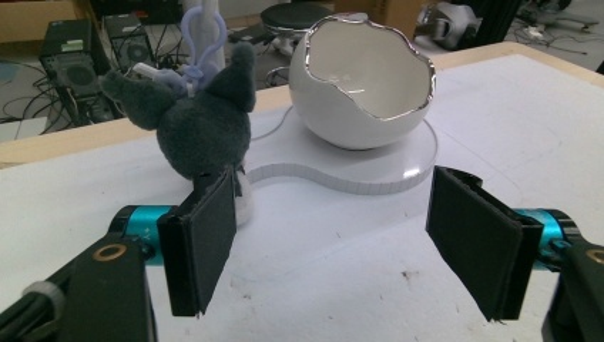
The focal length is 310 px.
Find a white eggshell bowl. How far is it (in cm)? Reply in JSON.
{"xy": [363, 79], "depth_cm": 33.5}
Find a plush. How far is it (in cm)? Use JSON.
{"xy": [200, 123], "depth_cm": 19.4}
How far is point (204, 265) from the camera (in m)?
0.077
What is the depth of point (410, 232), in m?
0.253
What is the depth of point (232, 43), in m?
2.085
